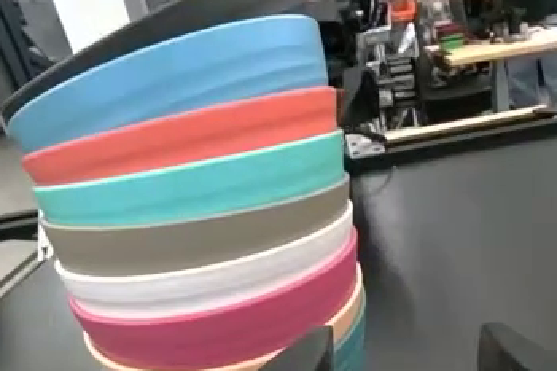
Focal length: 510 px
Q1. The light blue bowl at (x=249, y=58) width in inches?
A1. 0.9in

Q2. I need the length of the light blue bowl at (x=249, y=58). Measure in inches.
A2. 4.7in

